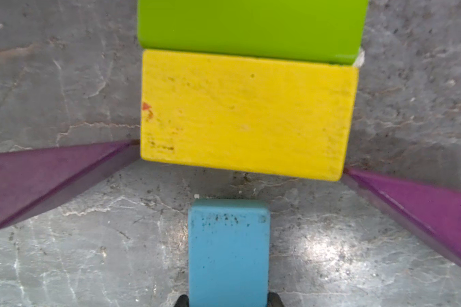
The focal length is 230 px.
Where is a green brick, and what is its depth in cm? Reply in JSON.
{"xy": [252, 20], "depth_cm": 6.0}
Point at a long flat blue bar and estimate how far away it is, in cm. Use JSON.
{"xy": [228, 255], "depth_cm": 8.0}
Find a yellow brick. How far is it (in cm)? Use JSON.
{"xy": [248, 113], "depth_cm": 6.4}
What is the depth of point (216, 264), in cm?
8.1
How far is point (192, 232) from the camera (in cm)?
8.0
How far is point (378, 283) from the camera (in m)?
0.099
